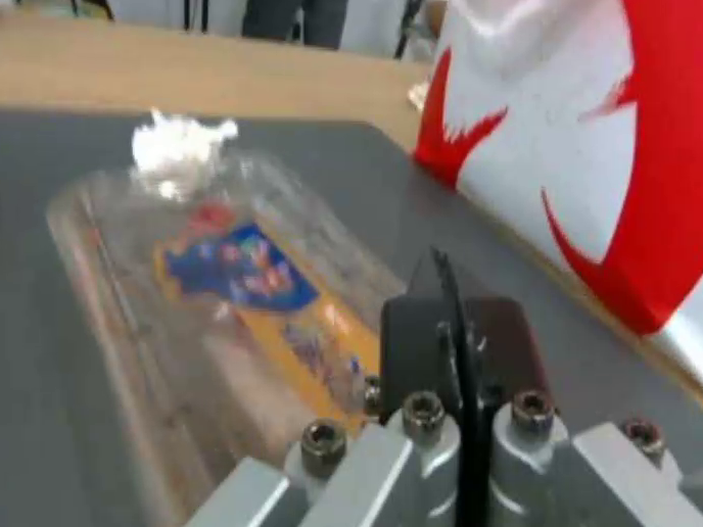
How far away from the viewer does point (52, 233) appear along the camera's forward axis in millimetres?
263

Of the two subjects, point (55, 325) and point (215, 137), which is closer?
point (55, 325)

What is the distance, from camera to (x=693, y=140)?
232 mm

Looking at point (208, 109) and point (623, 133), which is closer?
point (623, 133)

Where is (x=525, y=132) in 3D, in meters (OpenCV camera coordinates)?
(0.114, -0.064, 0.318)

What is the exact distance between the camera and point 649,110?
9.60 inches

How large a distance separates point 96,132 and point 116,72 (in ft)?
0.449

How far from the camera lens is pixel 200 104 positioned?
452mm

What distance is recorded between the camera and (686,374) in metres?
0.271

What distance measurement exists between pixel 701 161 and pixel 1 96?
459 millimetres

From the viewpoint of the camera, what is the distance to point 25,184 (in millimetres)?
294

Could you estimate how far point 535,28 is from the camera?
0.285 metres

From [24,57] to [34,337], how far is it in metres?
0.336

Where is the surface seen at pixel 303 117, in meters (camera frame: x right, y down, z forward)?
(-0.043, -0.103, 0.484)

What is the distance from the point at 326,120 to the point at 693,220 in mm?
340

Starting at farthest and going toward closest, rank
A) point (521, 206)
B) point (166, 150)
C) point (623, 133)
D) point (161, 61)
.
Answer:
1. point (161, 61)
2. point (521, 206)
3. point (166, 150)
4. point (623, 133)

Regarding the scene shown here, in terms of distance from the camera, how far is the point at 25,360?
0.197 meters

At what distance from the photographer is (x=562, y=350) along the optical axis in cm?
26.7

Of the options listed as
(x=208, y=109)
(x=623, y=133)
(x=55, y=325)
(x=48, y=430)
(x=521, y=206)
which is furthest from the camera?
(x=208, y=109)

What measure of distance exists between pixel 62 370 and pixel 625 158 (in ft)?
0.907

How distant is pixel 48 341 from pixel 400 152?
1.069 feet

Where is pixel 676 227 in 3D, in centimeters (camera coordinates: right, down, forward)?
(17.2, -1.5, 24.7)

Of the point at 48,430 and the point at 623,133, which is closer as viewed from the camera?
the point at 48,430
